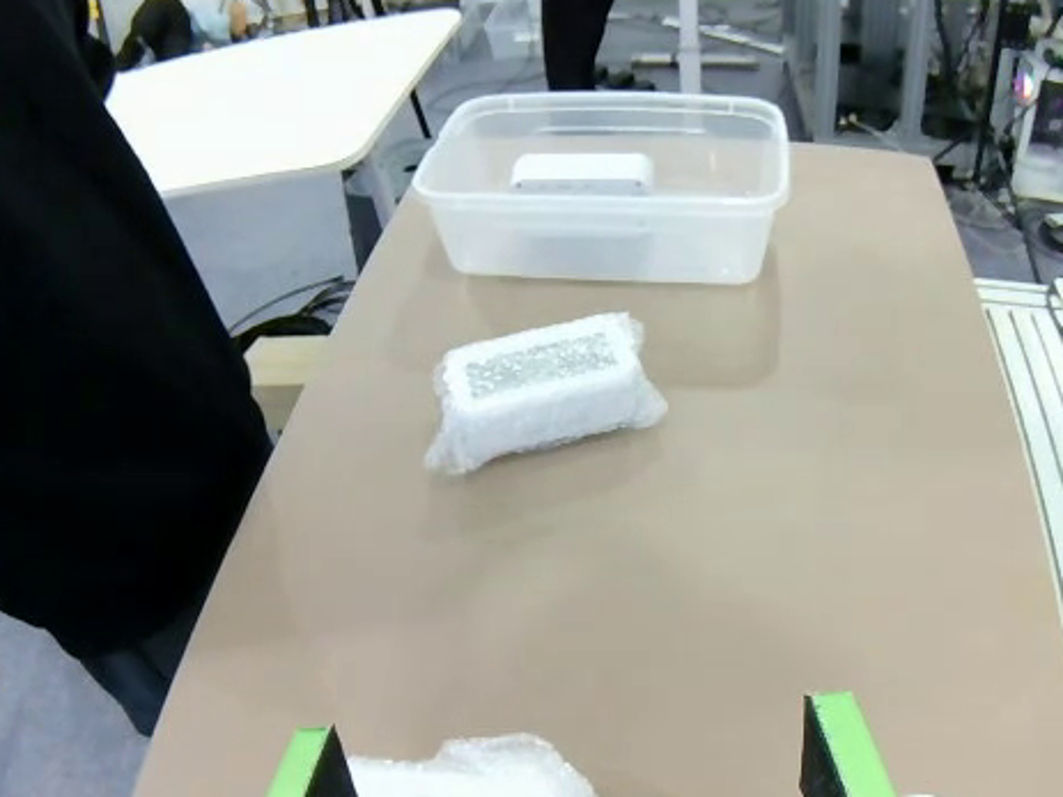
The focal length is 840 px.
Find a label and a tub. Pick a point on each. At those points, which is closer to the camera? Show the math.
Label: pixel (536, 361), depth ≈ 60.7 cm
Tub: pixel (600, 235), depth ≈ 69.4 cm
Comparison: 60.7 < 69.4
Closer: label
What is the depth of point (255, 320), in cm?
227.5
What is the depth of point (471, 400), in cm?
58.6
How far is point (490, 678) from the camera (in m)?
0.511
